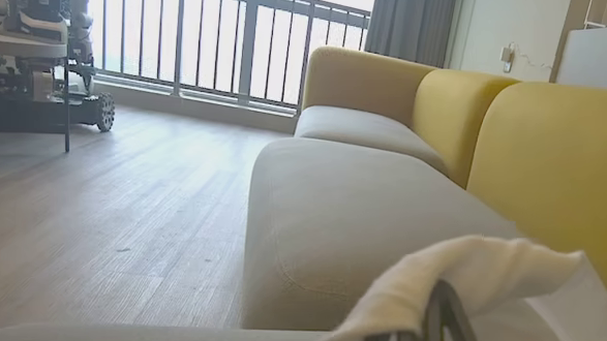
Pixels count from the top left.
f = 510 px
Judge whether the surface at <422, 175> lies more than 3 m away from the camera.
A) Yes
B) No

B

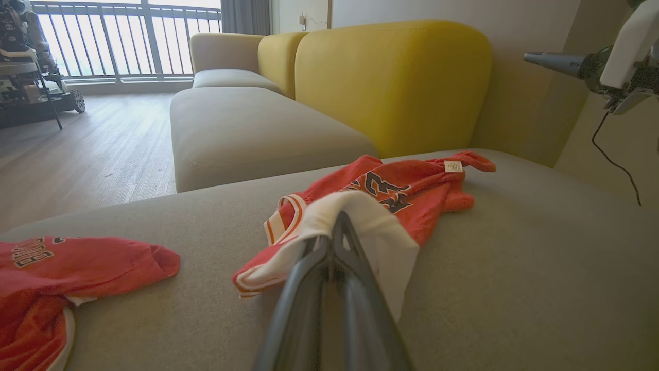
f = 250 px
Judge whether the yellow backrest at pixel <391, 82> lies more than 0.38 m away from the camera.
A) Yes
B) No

A

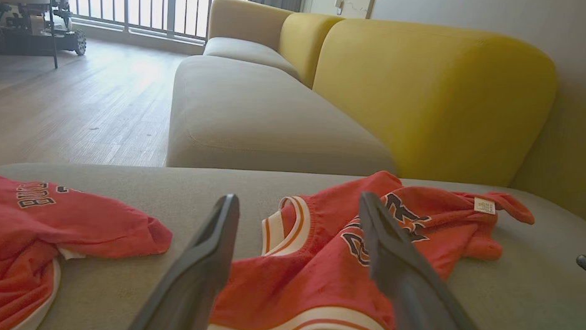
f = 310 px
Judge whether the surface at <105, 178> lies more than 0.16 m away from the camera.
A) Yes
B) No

A

